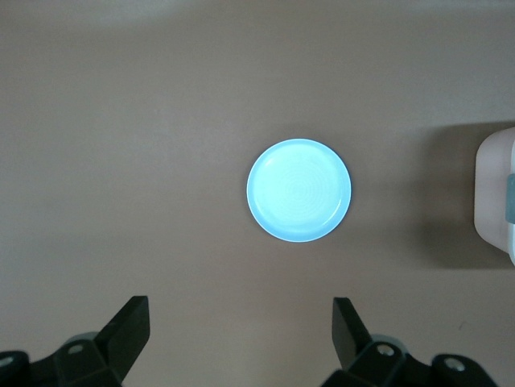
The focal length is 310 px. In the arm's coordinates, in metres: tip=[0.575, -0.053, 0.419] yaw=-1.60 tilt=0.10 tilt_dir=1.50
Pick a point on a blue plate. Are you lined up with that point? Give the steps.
Blue plate: pixel (299, 181)
Going straight down, the gripper lands at: (277, 211)
Error right in the image: about 0.040 m
Error up in the image: about 0.055 m
Image right, in the arm's axes = (cos(yaw), sin(yaw)) = (cos(-1.60), sin(-1.60)) = (-0.029, -1.000)
Image up, in the arm's axes = (-sin(yaw), cos(yaw)) = (1.000, -0.029)
Move = error right * image right + error up * image up = 0.040 * (-0.029, -1.000) + 0.055 * (1.000, -0.029) = (0.054, -0.042) m
Target = tip + move = (0.575, -0.053) + (0.054, -0.042) = (0.629, -0.095) m
Distance to move = sqrt(0.054^2 + (-0.042)^2) = 0.068 m
Lined up (within 0.02 m)? 0.068 >= 0.02, so no
